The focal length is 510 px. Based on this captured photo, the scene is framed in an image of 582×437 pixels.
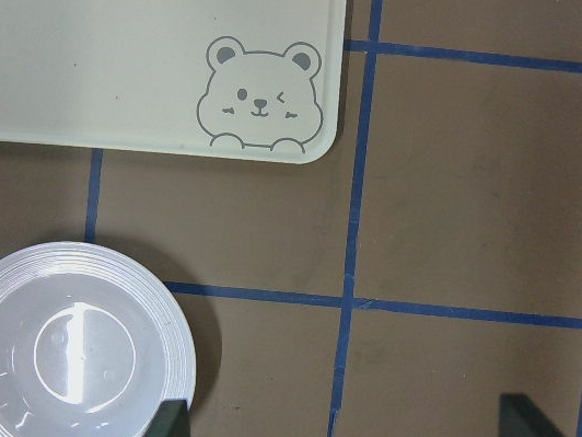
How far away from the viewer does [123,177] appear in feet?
1.569

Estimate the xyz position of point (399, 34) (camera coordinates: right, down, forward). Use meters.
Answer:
(0.101, -0.171, 0.469)

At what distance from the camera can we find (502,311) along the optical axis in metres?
0.477

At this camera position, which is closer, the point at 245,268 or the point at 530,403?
the point at 530,403

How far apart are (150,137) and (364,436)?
0.349 meters

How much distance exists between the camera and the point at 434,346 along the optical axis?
0.479 m

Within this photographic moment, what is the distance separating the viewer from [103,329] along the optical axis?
0.475 m

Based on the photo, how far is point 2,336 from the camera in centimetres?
46.6

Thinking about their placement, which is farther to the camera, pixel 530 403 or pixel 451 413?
pixel 451 413

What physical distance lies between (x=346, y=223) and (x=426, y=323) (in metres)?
0.122

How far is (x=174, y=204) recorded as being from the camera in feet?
1.570

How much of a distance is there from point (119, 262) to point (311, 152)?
0.198 m

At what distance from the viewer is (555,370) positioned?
478mm

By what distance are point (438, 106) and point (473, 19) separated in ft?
0.287

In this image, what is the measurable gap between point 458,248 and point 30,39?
44.4cm

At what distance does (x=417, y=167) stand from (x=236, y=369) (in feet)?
0.845

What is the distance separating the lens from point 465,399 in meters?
0.480

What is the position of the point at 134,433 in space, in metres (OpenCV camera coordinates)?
(-0.144, 0.197, 0.468)

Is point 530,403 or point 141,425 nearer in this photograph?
point 530,403

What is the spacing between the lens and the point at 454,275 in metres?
0.476

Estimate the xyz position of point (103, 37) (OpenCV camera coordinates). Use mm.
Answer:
(-173, -166, 472)
